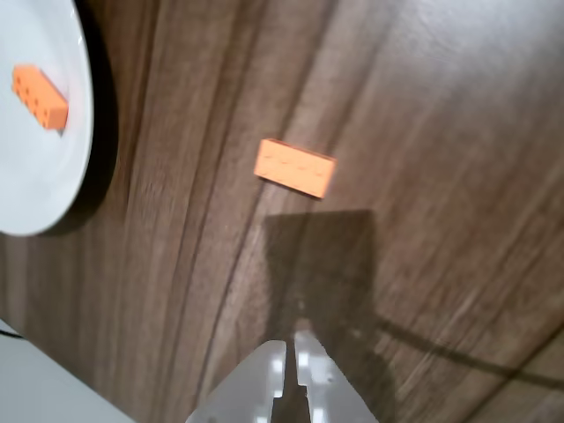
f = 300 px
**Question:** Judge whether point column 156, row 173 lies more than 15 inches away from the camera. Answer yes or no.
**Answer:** No

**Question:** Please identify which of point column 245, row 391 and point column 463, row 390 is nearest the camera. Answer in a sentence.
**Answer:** The closer one is point column 245, row 391.

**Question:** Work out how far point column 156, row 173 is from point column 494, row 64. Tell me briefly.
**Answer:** 6.6 inches or so.

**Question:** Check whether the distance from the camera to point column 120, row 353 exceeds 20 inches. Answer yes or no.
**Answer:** No

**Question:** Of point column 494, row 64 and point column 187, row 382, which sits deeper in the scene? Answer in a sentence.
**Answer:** Point column 187, row 382 lies farther out.

